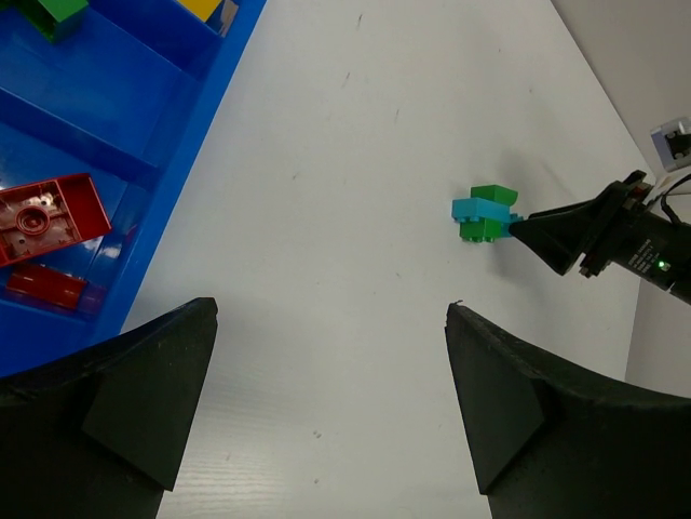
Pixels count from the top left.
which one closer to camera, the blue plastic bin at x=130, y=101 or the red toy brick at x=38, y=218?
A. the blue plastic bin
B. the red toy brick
B

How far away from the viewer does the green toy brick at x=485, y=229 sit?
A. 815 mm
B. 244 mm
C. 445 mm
C

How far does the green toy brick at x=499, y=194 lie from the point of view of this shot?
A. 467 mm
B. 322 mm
A

